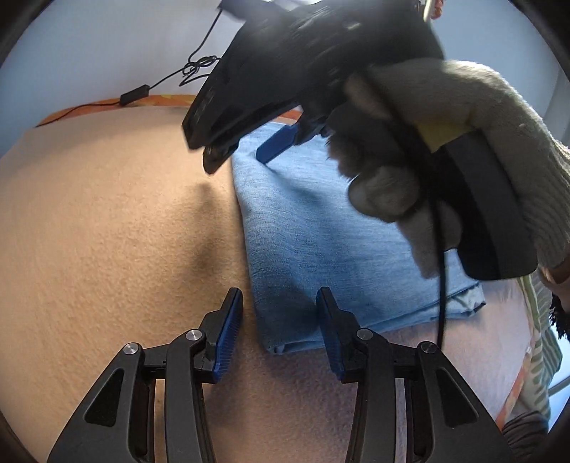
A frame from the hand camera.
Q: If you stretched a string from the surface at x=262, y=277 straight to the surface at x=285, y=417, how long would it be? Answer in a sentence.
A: The estimated distance from the surface at x=285, y=417 to the surface at x=262, y=277 is 9.0 cm.
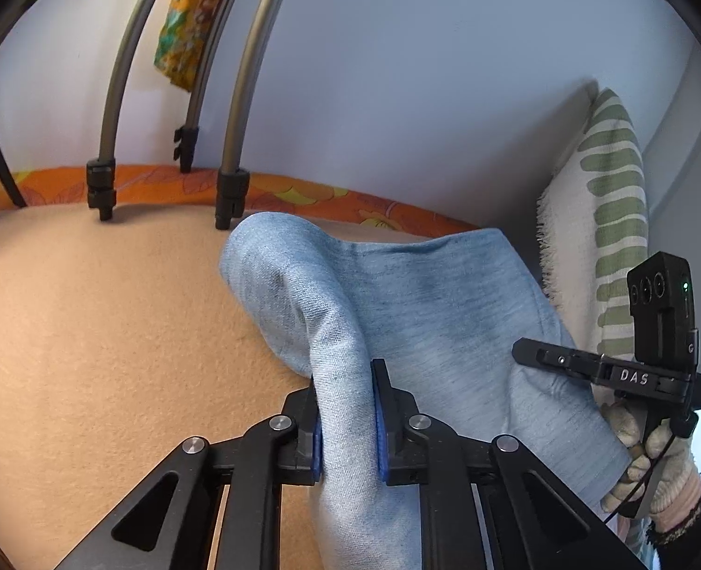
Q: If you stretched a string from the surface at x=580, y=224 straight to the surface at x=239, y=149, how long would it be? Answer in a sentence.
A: The estimated distance from the surface at x=239, y=149 to the surface at x=580, y=224 is 44.6 cm.
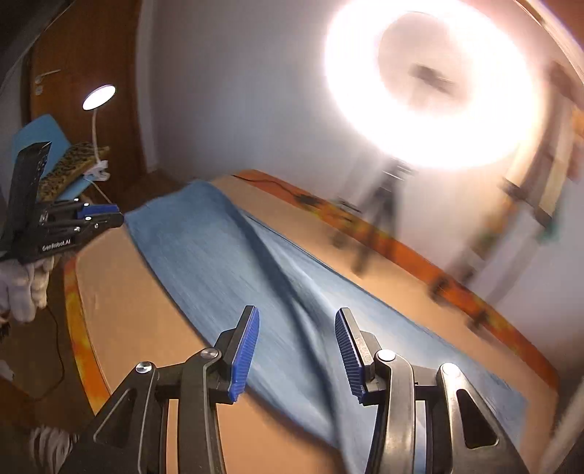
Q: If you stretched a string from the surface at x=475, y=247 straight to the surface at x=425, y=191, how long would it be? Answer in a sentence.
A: The estimated distance from the surface at x=425, y=191 to the surface at x=475, y=247 is 16.1 cm.
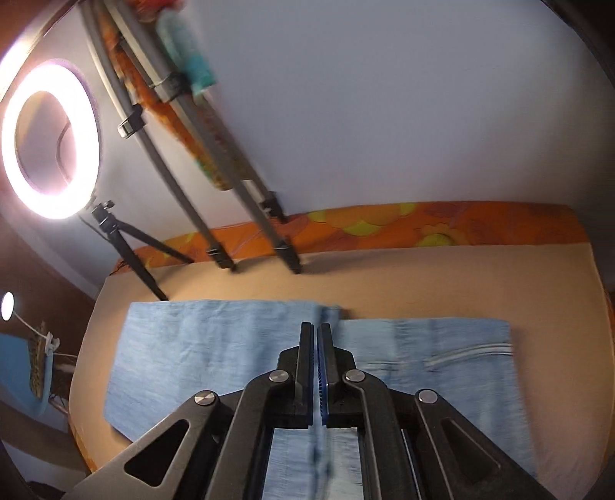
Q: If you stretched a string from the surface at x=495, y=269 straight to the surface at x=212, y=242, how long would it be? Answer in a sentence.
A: The estimated distance from the surface at x=212, y=242 to the surface at x=495, y=269 is 35.2 cm.
